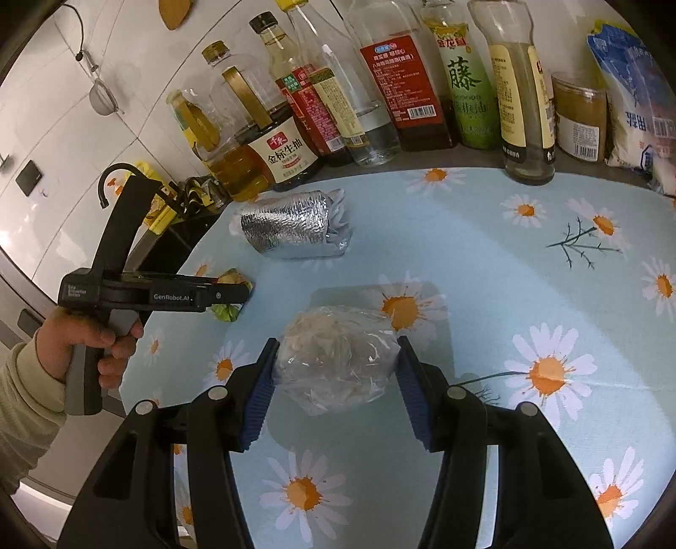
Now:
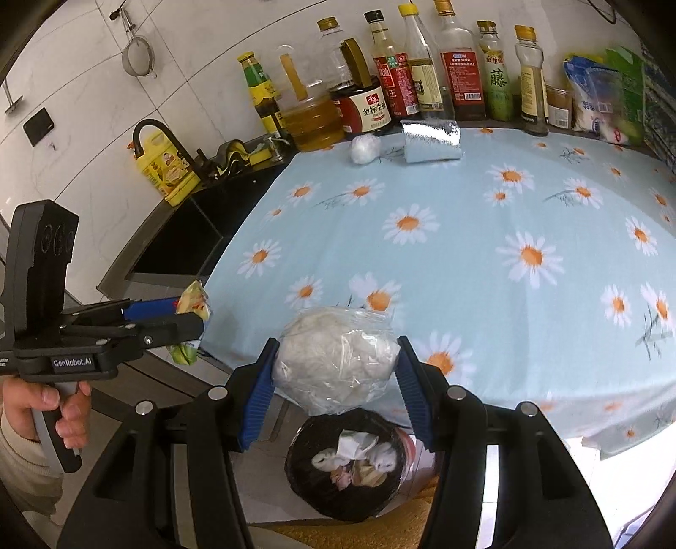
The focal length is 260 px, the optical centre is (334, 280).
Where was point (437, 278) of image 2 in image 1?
hidden
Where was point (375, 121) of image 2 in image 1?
[288, 168]
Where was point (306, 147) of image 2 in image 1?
[238, 196]
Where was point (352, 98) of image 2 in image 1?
[251, 145]
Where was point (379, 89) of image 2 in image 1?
[287, 123]
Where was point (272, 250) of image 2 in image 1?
[159, 344]
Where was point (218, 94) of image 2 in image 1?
[175, 128]
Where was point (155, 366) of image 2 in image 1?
hidden
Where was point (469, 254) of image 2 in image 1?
hidden
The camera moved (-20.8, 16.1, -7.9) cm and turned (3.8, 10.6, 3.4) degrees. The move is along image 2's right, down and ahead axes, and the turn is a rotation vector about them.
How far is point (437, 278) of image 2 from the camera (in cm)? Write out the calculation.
In image 1: hidden, so can't triangulate
Depth ≈ 20.9 cm
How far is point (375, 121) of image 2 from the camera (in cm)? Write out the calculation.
In image 1: (288, 168)
Lens distortion: too large to triangulate
Depth ≈ 40.4 cm
